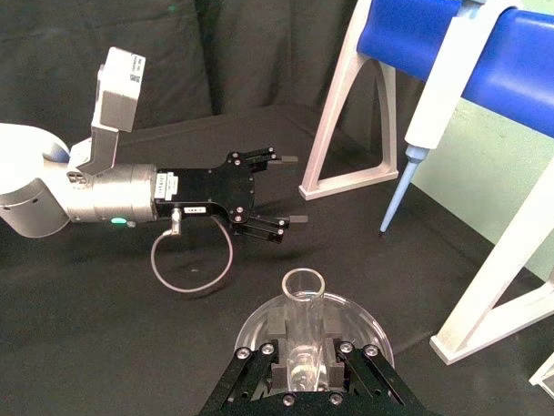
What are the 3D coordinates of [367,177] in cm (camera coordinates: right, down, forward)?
(14.1, -4.7, 55.8)

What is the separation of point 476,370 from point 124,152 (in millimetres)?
618

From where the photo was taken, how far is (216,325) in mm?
362

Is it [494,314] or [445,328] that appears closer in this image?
[445,328]

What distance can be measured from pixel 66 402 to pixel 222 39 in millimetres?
632

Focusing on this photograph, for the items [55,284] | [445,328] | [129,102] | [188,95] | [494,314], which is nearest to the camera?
[129,102]

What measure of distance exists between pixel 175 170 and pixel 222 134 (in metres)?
0.358

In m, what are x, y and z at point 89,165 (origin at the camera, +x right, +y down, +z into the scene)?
(-0.154, -0.035, 0.293)

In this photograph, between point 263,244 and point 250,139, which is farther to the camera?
point 250,139

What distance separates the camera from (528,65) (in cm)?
25.5

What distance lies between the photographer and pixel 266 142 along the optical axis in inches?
26.50

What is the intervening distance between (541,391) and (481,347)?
0.173ft

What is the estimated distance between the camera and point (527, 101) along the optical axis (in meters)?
0.257

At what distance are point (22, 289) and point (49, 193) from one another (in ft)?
0.511

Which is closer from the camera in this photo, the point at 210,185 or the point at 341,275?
the point at 210,185

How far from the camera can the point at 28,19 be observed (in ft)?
1.831

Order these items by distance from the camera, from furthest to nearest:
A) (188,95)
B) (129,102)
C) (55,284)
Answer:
(188,95) > (55,284) > (129,102)

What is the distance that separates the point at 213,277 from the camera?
40.9cm

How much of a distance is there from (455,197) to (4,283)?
873 mm

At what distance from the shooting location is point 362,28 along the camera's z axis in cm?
41.2

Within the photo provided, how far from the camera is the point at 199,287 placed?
399 millimetres

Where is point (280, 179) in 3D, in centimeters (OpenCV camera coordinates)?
(0.6, -4.5, 57.4)

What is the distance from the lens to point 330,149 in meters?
0.648
